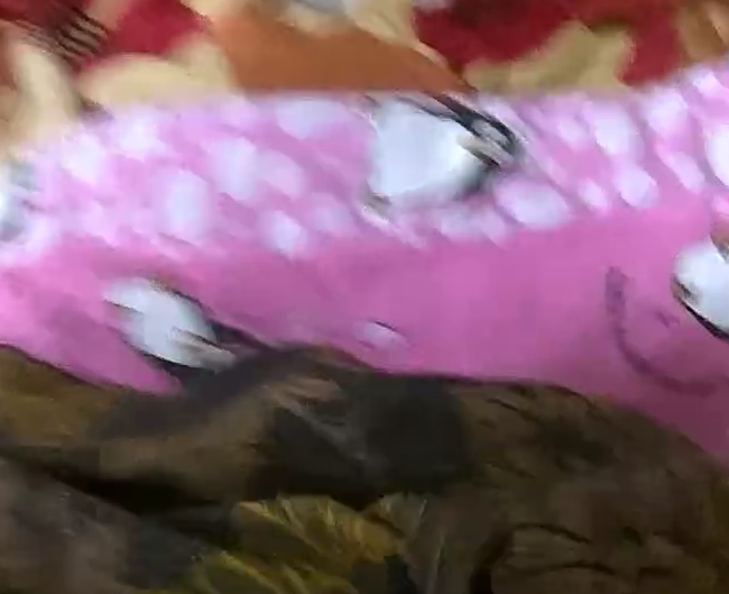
Find the depth of point x=47, y=78. Give it in centimeters.

35.5 cm

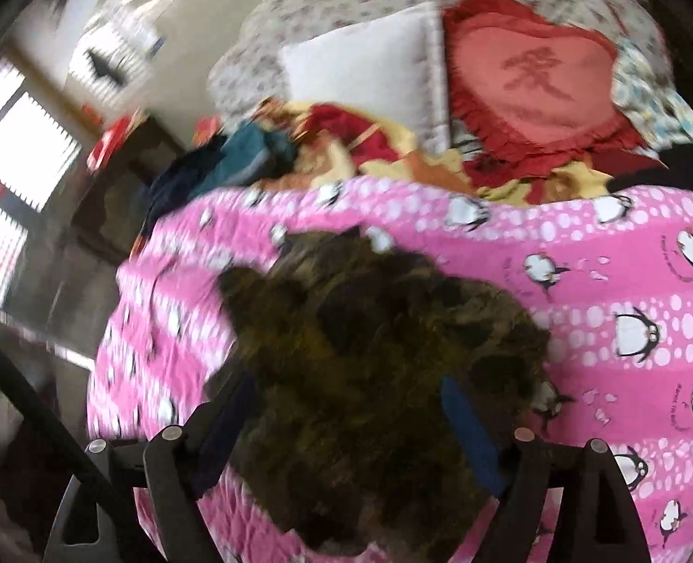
Find the depth of point x=419, y=294. Give it in centimeters.

26.6 cm

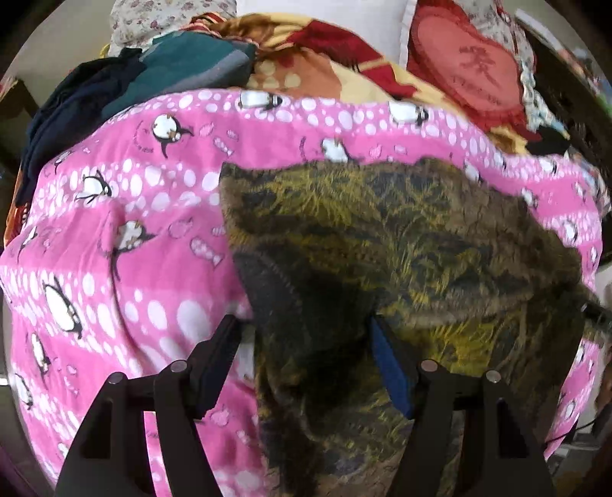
Find the depth of point x=313, y=150. Give it in centimeters.

23.2 cm

